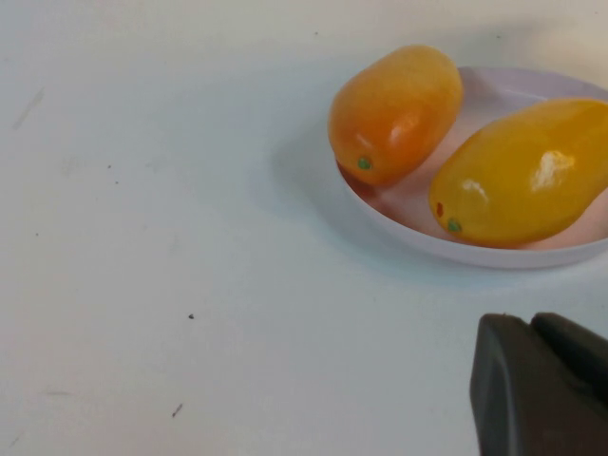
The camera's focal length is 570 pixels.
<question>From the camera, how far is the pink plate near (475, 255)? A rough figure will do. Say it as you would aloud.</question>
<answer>Twenty-seven centimetres.</answer>
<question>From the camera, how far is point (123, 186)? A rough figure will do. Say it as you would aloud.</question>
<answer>Thirty-seven centimetres.</answer>
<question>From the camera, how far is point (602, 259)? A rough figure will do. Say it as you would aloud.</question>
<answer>Twenty-eight centimetres.</answer>
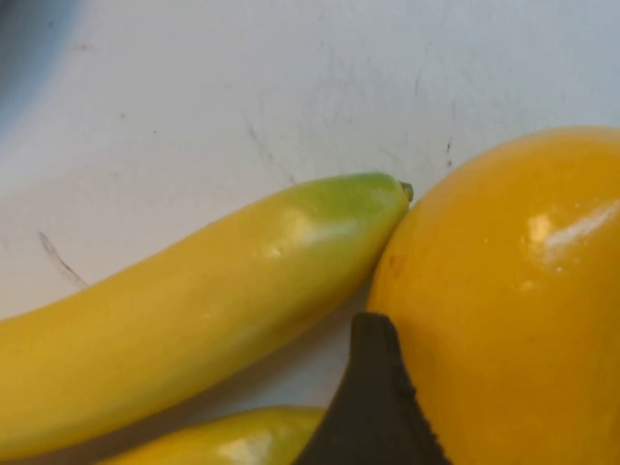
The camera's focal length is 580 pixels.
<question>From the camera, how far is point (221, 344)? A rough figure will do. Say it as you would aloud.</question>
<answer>Thirteen centimetres.</answer>
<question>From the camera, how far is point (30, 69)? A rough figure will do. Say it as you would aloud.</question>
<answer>Sixteen centimetres.</answer>
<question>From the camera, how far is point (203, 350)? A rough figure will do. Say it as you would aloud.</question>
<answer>Thirteen centimetres.</answer>
